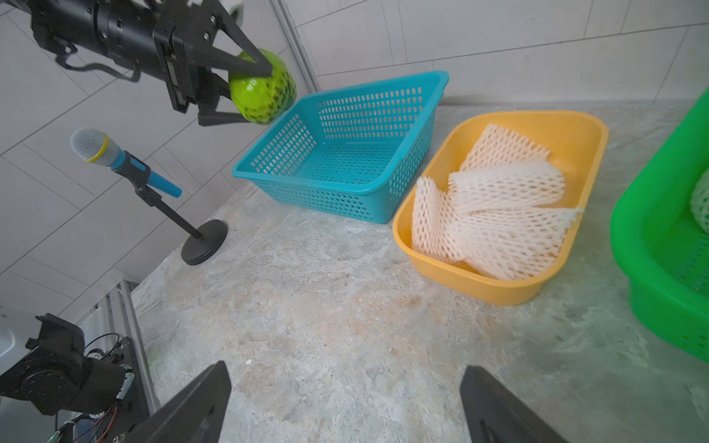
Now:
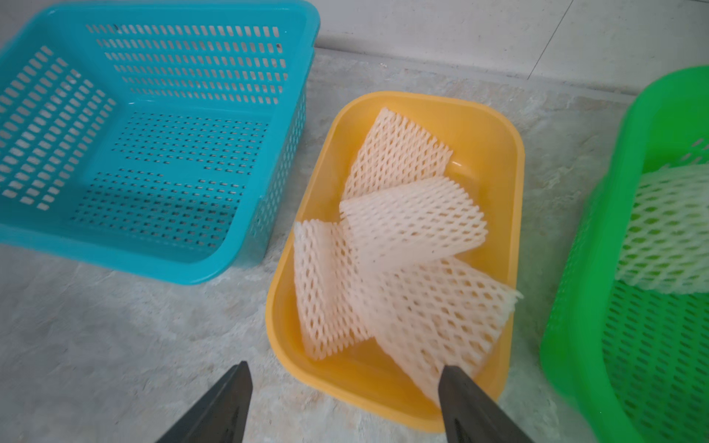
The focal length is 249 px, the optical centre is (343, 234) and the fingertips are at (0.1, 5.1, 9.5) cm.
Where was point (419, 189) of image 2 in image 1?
[512, 166]
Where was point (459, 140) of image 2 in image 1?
[555, 142]
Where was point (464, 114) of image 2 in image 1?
[559, 121]
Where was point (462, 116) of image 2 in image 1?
[557, 123]
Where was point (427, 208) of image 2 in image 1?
[514, 173]
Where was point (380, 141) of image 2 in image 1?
[485, 146]
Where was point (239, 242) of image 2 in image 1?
[380, 185]
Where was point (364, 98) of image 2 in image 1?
[475, 117]
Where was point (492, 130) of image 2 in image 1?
[584, 129]
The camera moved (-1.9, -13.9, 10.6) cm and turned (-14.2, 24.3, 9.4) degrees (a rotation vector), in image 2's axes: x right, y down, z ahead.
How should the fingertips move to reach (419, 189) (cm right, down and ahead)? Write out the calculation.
Match in image 1: (512, 166)
Lens distortion: small
With the camera's turn undone = (512, 166) rotated by (14.2, -24.3, -9.4) degrees = (379, 93)
Shift in y = 93 - 189 = -96 px
Pixels from centre = 93 - 234 = -141 px
Depth = (focal length · move down - pixels from centre · move ahead) / shift = (249 · (-13.9) - (-141) · 10.6) / (-96) = (-3461.1 - (-1494.6)) / (-96) = -1966.5 / (-96) = 20.5 cm
Right of the camera ≈ 6.2 cm
Down from the camera ≈ -3.4 cm
Offset = (right, down, depth) - fingertips = (6.2, -3.4, 20.5) - (0.1, 5.1, 9.5) = (6.1, -8.5, 11.0) cm
Between the fingers? no
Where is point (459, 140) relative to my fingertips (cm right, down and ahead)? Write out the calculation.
Match in image 1: (555, 142)
Lens distortion: small
With the camera's turn undone = (555, 142) rotated by (14.2, -24.3, -9.4) degrees = (411, 69)
Shift in y = 69 - 140 = -71 px
Pixels from centre = 69 - 234 = -165 px
Depth = (focal length · move down - pixels from centre · move ahead) / shift = (249 · (-13.9) - (-165) · 10.6) / (-71) = (-3461.1 - (-1749)) / (-71) = -1712.1 / (-71) = 24.1 cm
Right of the camera ≈ 11.2 cm
Down from the camera ≈ -8.5 cm
Offset = (right, down, depth) - fingertips = (11.2, -8.5, 24.1) - (0.1, 5.1, 9.5) = (11.1, -13.6, 14.6) cm
Between the fingers? no
